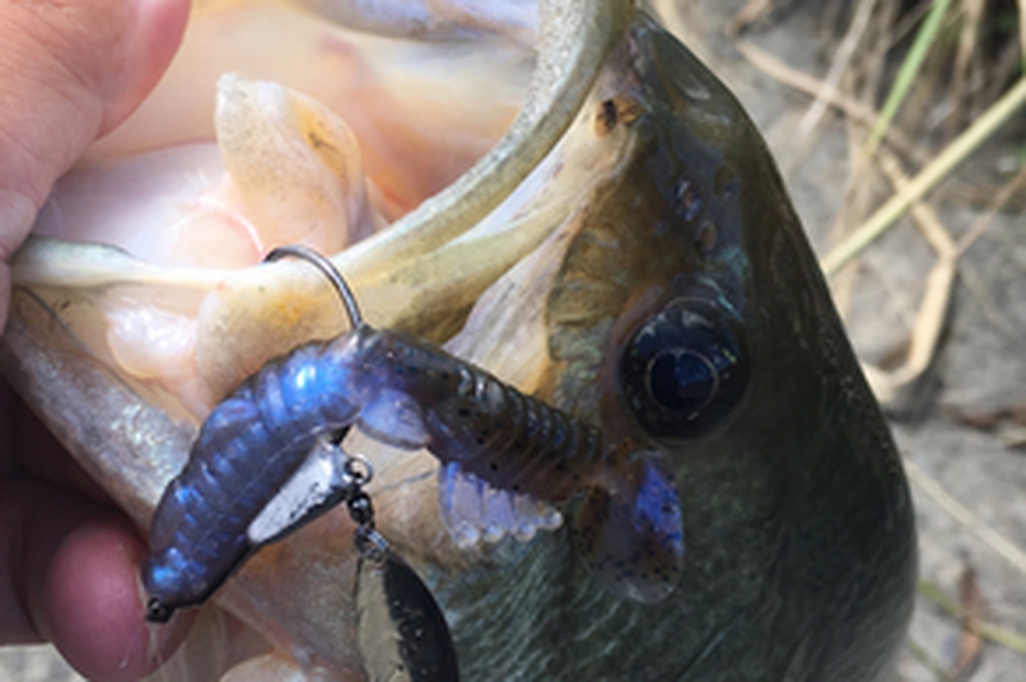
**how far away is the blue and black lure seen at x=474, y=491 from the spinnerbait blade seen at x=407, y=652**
0.023 metres.

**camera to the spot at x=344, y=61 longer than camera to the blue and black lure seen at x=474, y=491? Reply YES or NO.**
YES.

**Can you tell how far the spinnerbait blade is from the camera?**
0.268 metres.

